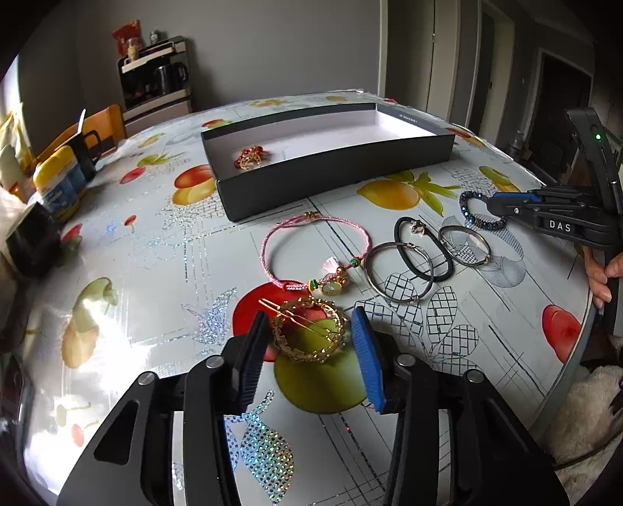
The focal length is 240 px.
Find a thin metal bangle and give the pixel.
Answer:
[367,271]

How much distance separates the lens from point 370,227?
180 mm

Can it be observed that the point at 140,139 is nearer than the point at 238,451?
No

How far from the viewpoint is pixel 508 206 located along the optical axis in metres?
0.169

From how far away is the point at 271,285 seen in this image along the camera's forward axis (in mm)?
147

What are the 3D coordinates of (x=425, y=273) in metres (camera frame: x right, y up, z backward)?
(0.074, -0.011, -0.145)

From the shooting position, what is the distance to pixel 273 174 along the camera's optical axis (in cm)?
17.7

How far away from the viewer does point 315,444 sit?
0.276ft

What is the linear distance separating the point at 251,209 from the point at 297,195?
0.042 metres

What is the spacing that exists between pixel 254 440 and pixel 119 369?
0.097m

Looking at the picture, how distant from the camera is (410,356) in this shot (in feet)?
0.250

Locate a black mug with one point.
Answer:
(84, 154)

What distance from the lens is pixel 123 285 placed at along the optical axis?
14.8 cm

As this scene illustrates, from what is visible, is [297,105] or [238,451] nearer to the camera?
[238,451]

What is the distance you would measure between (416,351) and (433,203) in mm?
149

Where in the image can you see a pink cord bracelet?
[267,249]

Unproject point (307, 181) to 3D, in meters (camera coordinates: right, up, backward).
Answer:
(-0.004, 0.064, -0.197)

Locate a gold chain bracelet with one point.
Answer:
(312,356)

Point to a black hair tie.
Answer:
[442, 274]

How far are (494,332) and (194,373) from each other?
0.161 m

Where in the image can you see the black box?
(335, 179)

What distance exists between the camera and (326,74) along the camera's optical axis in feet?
4.049

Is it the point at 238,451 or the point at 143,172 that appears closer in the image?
the point at 238,451
